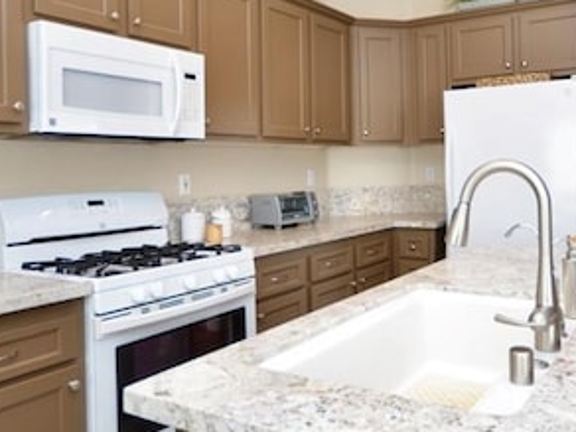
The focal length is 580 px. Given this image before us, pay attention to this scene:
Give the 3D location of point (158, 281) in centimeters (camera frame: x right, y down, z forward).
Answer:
(-43, 22, 213)

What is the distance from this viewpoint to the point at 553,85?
2.79 m

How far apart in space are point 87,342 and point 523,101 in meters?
2.31

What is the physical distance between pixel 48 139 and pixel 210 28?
0.88 meters

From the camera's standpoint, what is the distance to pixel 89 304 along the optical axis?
2007mm

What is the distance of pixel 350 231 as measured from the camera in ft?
10.8

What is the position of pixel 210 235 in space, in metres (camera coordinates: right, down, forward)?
(-0.36, 0.09, 2.99)

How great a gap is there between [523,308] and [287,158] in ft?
8.72

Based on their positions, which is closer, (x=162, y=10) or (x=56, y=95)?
(x=56, y=95)

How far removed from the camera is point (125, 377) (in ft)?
6.88

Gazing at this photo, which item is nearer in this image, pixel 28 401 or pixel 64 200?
pixel 28 401

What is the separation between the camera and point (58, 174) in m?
2.59

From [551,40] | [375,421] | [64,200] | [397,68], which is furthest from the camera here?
[397,68]

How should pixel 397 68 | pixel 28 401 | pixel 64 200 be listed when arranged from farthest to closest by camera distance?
pixel 397 68, pixel 64 200, pixel 28 401

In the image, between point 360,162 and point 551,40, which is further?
point 360,162

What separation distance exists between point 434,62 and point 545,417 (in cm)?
331

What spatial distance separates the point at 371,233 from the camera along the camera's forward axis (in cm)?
350

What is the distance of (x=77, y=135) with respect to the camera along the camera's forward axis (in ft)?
7.60

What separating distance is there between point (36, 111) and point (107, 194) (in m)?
0.63

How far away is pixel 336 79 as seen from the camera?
146 inches

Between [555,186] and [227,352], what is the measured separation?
229 centimetres

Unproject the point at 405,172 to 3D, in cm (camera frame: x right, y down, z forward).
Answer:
(90, -33, 425)

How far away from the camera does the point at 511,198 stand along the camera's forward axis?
9.73 feet
